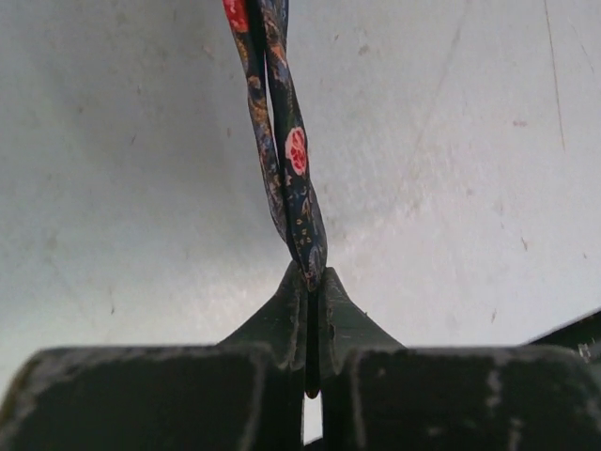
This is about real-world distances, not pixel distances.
Please determine how far apart pixel (146, 228) and pixel (175, 322) are. -> About 4.4 cm, straight-line.
How far off is pixel (144, 51) from pixel (424, 290)? -> Estimated: 15.4 cm.
What's the distance from my viewpoint to pixel (146, 228)? -> It's about 16.6 cm away.
Along the viewing direction, how far away is pixel (330, 297)? -> Depth: 10.8 cm.
Pixel (444, 31) — depth? -> Maybe 15.4 cm.
Could you estimate how far pixel (424, 290) is from the camera? -> Estimated at 18.9 cm.
Compute the depth of pixel (144, 51) in camera coordinates. -> That's 14.6 cm.
